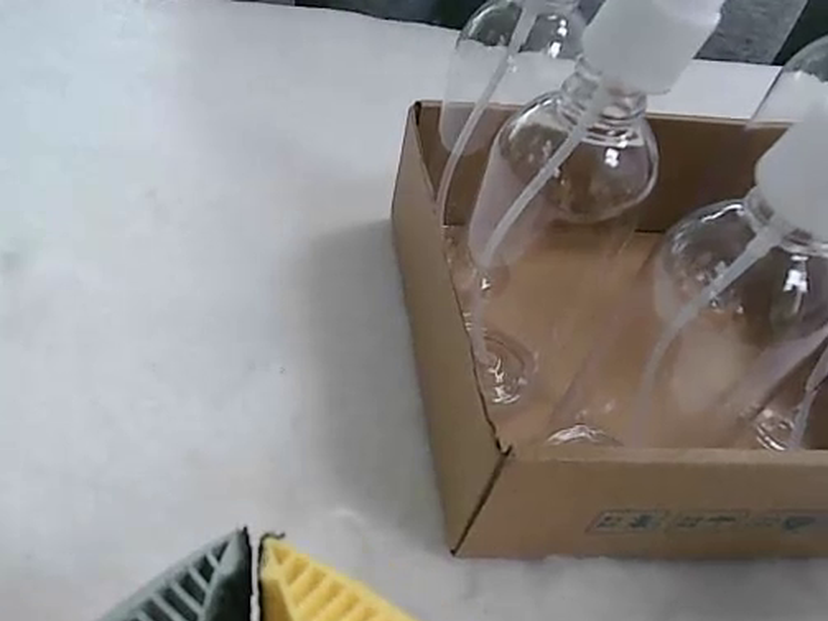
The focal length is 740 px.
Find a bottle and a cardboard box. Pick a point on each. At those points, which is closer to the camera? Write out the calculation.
Bottle: at (728, 308), depth ≈ 15.9 cm
Cardboard box: at (519, 498), depth ≈ 18.1 cm
Comparison: 15.9 < 18.1
Closer to the camera: bottle
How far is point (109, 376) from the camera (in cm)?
23.8
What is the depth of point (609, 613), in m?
0.20
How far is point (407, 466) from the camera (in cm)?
22.5
